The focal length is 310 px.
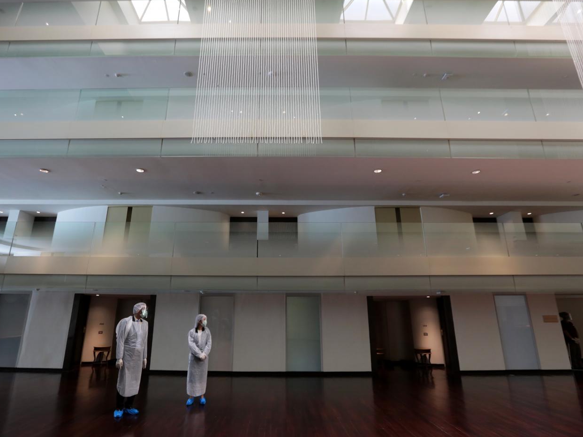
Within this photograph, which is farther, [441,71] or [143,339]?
[441,71]

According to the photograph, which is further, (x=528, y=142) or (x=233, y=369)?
(x=233, y=369)

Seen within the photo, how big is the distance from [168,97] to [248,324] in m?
6.36

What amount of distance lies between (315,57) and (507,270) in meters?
6.98

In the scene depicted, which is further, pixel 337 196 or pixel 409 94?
pixel 337 196

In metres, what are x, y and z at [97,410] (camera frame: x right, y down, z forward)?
(-3.20, 3.16, 4.95)

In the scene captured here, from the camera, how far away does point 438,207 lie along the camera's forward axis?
32.0ft

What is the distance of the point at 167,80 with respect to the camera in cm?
826

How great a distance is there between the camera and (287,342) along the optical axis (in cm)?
890

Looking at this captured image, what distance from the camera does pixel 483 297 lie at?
954 centimetres

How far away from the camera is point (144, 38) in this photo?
7536mm

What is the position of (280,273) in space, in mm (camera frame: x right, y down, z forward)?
(-302, 1416, 7950)

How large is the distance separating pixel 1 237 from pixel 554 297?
51.1ft

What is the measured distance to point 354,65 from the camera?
804 cm

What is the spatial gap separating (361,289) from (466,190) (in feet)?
13.5

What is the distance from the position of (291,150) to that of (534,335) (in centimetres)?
897

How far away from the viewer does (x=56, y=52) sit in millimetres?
7280

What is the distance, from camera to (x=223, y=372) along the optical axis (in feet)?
28.1

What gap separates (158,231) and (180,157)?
2.43 meters

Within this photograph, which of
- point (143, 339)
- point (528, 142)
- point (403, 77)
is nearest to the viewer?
point (143, 339)

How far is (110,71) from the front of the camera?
7842 mm

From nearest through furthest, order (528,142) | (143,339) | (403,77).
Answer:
(143,339) < (528,142) < (403,77)

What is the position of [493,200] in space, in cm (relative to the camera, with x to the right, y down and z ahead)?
(605, -52, 967)
